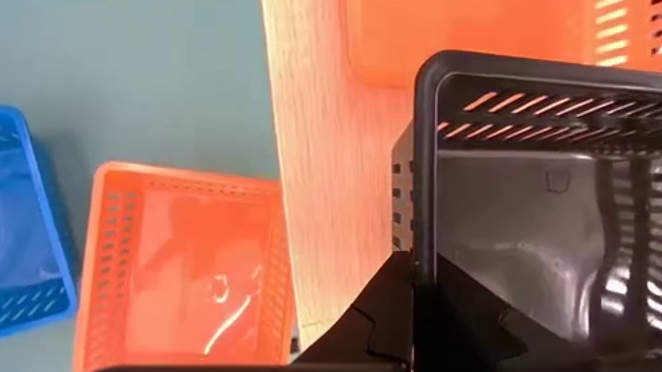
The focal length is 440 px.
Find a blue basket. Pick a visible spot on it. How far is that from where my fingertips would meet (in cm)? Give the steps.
Where the fingertips would meet: pixel (426, 278), depth ≈ 10.9 cm
Blue basket: pixel (15, 243), depth ≈ 26.8 cm
Forward = object depth - fingertip depth = 26.8 - 10.9 = 15.9 cm
Right of the fingertips ≈ -23.8 cm
Down from the fingertips ≈ 0.6 cm
Straight-line distance = √(forward² + right² + down²) = √(15.9² + (-23.8)² + 0.6²) = 28.6 cm
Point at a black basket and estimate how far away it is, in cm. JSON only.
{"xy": [606, 186], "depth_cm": 17.0}
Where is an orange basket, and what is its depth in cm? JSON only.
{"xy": [188, 304], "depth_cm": 30.8}
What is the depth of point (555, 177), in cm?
16.3
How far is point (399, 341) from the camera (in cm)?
6.5
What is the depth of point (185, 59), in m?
0.298
